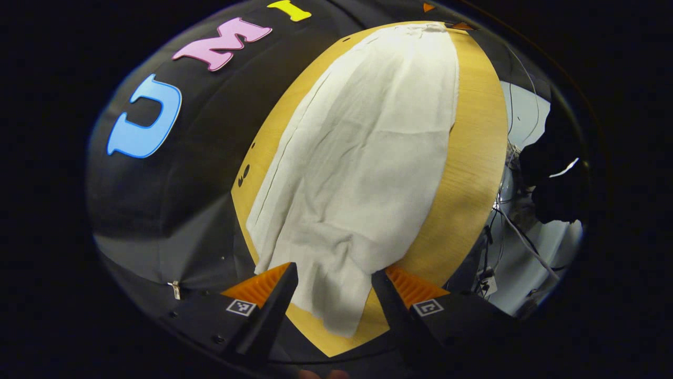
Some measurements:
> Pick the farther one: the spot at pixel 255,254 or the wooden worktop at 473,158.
The spot at pixel 255,254 is the farther one.
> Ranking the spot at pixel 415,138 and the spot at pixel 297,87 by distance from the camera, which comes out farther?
The spot at pixel 297,87 sits farther back.
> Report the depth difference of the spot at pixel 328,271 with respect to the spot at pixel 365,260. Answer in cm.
Roughly 2.3 centimeters farther from the camera.
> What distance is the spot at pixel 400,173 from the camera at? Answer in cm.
I'd say 14.6 centimeters.
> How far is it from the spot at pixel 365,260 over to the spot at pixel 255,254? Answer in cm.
Straight line: 28.6 centimeters.
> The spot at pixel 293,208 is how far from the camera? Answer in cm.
25.4 centimeters from the camera.
